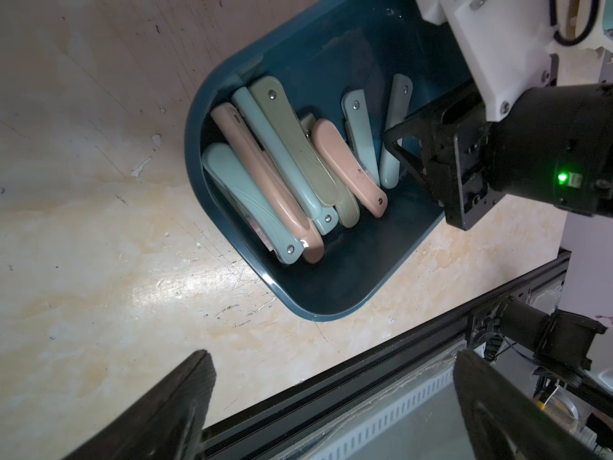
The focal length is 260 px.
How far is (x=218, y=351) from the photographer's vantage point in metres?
0.217

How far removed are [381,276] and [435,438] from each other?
1.379 feet

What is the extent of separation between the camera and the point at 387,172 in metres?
0.232

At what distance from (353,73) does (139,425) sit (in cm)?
23.0

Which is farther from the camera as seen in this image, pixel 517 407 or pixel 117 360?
pixel 117 360

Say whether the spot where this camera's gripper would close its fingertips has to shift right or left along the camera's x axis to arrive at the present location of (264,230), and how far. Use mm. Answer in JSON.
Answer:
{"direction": "left", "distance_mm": 37}

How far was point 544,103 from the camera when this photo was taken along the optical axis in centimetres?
11.9

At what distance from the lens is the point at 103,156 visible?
156mm

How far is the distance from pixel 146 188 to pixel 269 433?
234 mm

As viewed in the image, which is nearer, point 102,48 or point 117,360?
point 102,48

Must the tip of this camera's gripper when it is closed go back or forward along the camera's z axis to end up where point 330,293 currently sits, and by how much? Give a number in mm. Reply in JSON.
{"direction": "forward", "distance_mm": 90}

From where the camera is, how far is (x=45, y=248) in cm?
15.6

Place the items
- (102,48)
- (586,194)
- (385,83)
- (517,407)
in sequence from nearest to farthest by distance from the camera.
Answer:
(517,407) → (586,194) → (102,48) → (385,83)

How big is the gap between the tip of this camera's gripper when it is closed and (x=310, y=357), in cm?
18.3

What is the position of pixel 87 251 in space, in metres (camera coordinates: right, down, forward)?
(-0.127, 0.012, 0.164)

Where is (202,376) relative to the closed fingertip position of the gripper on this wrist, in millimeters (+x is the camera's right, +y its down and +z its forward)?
(-48, 3, 6)

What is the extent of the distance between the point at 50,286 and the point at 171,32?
0.502ft

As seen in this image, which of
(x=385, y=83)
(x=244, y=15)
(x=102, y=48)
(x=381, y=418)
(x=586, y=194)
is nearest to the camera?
(x=586, y=194)

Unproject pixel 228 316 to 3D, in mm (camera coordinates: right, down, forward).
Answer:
(-61, 64, 213)

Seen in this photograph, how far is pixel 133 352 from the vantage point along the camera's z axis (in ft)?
0.619

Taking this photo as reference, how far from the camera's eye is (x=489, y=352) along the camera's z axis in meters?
0.432

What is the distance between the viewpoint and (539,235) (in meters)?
0.466

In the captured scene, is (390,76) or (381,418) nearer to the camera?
(390,76)

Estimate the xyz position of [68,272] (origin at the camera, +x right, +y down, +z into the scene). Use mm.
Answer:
(-136, 23, 163)

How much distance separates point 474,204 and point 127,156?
212mm

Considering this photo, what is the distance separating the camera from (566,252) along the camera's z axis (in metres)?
0.573
